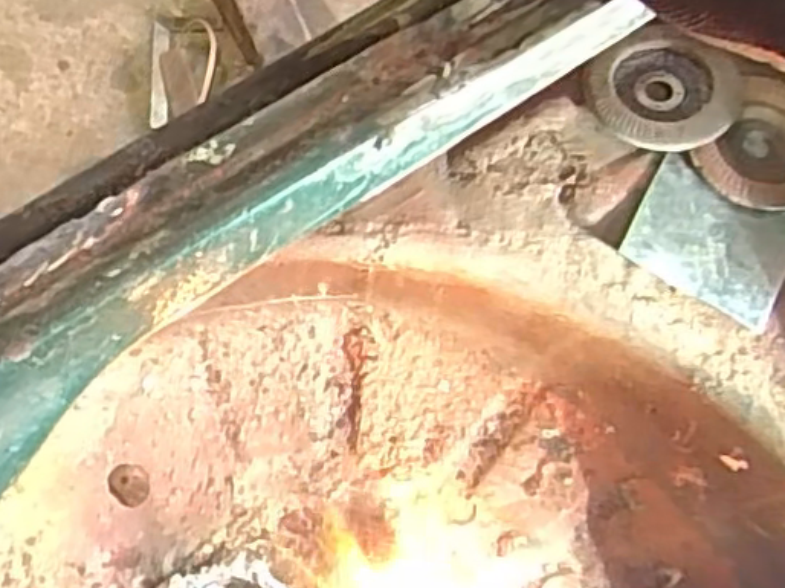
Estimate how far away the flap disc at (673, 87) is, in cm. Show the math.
Edge pixels: (584, 87), (743, 87)
Actual span: about 9.4 cm
Span in the image = 743 - 584 = 159 px
Focal length: about 910 px
Distance = focal length * actual span / span in the image = 910 * 9.4 / 159 = 53.8 cm
